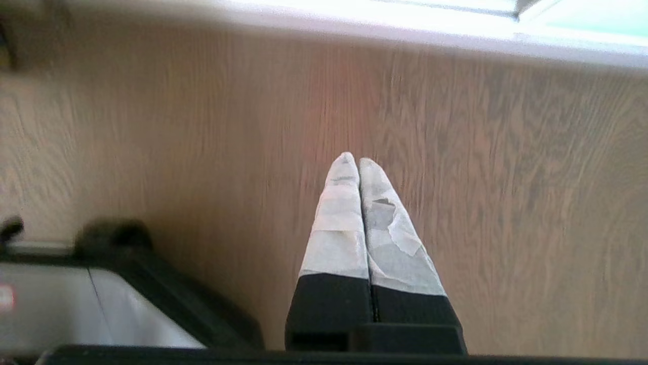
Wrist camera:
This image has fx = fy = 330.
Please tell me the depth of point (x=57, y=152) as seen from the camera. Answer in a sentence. In this image, the depth of point (x=57, y=152) is roughly 574 millimetres.
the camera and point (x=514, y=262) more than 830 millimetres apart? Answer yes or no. no
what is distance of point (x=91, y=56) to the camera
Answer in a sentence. Point (x=91, y=56) has a depth from the camera of 560 millimetres.
